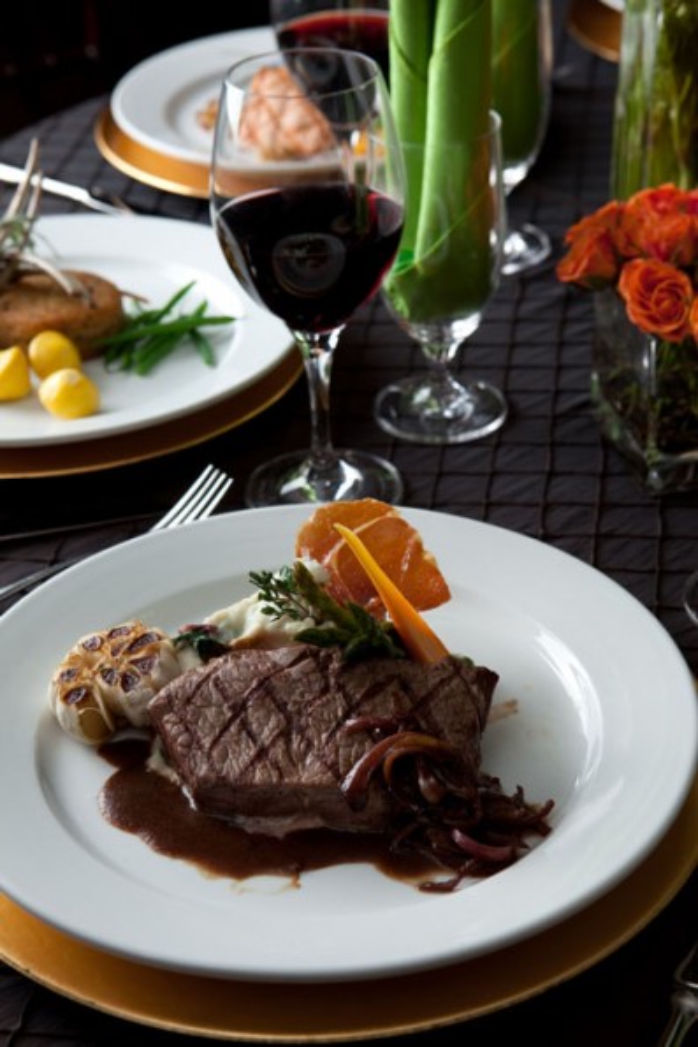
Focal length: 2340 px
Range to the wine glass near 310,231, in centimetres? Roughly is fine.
102 cm
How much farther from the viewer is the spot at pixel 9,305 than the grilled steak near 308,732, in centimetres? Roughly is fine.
33 cm
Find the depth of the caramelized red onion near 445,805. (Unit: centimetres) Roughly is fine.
83 cm
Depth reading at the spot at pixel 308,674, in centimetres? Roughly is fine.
88 cm
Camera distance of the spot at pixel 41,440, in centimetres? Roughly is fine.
108 cm
